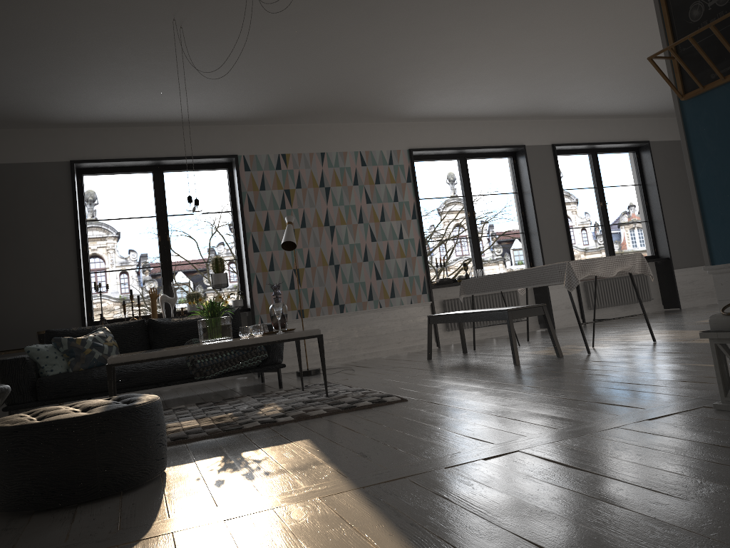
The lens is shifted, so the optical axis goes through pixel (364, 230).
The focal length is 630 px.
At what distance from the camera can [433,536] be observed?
5.36ft

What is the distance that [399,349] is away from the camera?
7.87 meters

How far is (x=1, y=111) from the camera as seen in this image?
626 cm

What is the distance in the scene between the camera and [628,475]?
193 cm

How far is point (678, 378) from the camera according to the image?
351 cm

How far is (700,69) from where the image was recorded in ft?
9.77

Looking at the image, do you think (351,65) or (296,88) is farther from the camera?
(296,88)

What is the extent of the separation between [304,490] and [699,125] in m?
2.44

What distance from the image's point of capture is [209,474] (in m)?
2.67

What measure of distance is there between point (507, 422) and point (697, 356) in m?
2.09

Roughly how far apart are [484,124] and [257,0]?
4814 mm

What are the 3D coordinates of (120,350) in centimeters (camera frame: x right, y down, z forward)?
(-222, 109, 575)

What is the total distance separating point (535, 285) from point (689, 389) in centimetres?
265

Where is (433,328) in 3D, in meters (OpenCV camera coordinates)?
(0.88, 1.25, 8.09)

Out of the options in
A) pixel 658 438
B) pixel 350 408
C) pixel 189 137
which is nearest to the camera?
pixel 658 438

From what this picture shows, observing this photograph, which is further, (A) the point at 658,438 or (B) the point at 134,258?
(B) the point at 134,258

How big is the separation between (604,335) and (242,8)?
488 centimetres

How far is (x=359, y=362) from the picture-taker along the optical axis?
7.35 m

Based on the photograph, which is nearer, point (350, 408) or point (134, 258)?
point (350, 408)

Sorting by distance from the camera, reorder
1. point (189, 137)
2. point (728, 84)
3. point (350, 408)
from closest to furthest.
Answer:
point (728, 84), point (350, 408), point (189, 137)

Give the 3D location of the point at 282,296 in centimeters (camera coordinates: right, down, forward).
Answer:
(-98, 78, 750)

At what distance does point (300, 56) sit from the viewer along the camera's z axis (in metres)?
5.87

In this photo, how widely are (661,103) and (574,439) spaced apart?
8.06 metres
